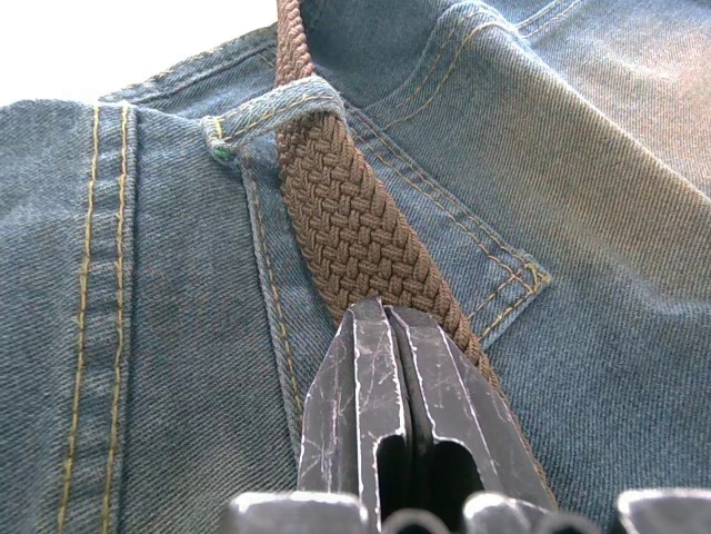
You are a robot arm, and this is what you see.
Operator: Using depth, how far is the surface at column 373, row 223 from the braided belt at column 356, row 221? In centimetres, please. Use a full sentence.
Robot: A straight line from the surface at column 373, row 223 to the braided belt at column 356, row 221 would be 0.4 cm long.
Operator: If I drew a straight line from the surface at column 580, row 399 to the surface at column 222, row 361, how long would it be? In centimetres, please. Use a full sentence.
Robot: The actual distance between the surface at column 580, row 399 and the surface at column 222, row 361 is close to 8.4 cm.
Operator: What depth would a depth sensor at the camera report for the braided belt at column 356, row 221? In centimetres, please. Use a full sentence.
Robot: The photo places the braided belt at column 356, row 221 at a depth of 10.7 cm.
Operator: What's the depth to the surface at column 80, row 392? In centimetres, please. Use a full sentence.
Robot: In camera coordinates, the surface at column 80, row 392 has a depth of 9.2 cm.
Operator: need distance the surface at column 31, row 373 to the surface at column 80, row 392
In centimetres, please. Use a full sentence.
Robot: The surface at column 31, row 373 and the surface at column 80, row 392 sit about 1.2 cm from each other.
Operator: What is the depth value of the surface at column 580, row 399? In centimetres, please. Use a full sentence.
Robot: Looking through the camera, the surface at column 580, row 399 is about 10.1 cm away.
